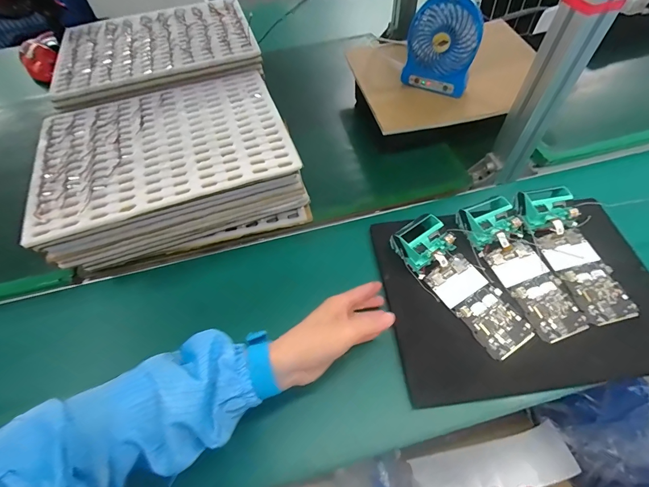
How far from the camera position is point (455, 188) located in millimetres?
537

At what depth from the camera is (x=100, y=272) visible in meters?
0.467

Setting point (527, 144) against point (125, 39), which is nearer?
point (527, 144)

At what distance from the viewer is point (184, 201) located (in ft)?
1.304

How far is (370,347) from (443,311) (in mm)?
103

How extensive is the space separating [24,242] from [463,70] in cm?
60.9

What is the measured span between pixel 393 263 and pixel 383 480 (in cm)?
29.8

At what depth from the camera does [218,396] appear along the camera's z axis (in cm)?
29.3

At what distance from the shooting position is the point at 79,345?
45.3cm

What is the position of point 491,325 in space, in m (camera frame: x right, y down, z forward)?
(0.203, 0.100, 0.414)

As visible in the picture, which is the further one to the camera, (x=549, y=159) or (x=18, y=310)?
(x=549, y=159)

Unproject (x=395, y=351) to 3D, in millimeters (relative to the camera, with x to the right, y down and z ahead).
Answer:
(86, 131, 411)

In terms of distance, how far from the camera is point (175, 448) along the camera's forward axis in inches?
11.58

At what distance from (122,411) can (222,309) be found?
0.684ft

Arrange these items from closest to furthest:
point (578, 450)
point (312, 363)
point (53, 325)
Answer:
point (312, 363), point (53, 325), point (578, 450)

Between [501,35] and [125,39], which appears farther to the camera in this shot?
[501,35]

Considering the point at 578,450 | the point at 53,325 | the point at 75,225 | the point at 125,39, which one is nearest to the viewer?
the point at 75,225

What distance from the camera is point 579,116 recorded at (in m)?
0.603

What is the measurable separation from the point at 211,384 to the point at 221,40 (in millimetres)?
507

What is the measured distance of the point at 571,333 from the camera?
15.98 inches

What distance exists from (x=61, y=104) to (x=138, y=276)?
286 millimetres

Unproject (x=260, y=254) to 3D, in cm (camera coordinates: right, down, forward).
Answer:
(-9.3, 1.6, 49.4)

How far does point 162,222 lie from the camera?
424 mm
